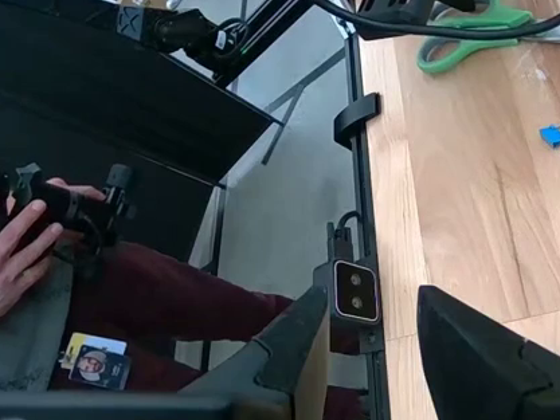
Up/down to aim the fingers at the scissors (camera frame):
up
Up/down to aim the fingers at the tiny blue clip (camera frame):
up
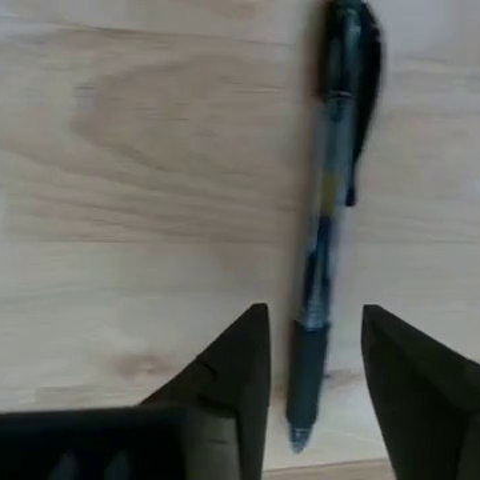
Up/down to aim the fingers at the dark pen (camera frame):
up
